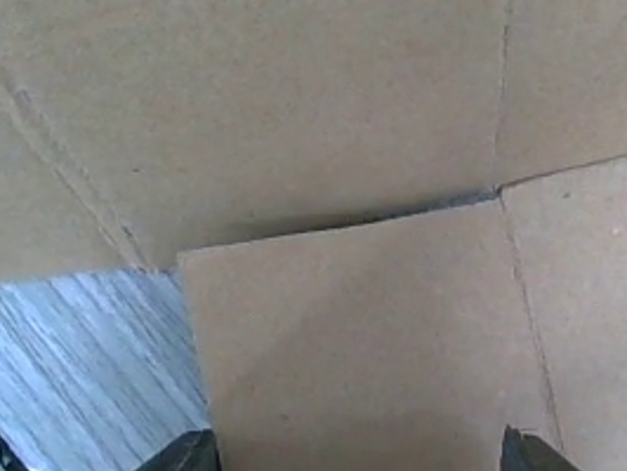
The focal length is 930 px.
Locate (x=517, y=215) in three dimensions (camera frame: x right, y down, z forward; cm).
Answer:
(3.5, -0.3, 15.6)

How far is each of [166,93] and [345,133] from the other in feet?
0.086

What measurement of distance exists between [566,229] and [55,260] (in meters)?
0.086

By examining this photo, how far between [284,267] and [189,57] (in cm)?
5.1

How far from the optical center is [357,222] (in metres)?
0.155

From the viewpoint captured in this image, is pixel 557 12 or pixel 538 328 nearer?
pixel 557 12

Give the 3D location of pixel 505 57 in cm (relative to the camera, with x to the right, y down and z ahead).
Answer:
(2.4, -2.2, 11.9)

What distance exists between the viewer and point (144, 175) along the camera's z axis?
0.429 ft

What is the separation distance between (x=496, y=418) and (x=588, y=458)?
0.73 inches

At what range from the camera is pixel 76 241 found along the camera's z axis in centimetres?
15.0

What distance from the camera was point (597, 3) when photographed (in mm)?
113

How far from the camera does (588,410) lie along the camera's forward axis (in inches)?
6.05

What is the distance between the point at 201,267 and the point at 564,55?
0.214 feet

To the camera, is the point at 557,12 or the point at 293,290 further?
the point at 293,290

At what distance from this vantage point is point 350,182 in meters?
0.142

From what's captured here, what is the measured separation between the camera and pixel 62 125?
0.117 meters

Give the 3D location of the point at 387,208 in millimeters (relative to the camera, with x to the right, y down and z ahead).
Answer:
(12, -4, 154)

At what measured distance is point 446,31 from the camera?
0.110m

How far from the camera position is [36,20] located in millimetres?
98
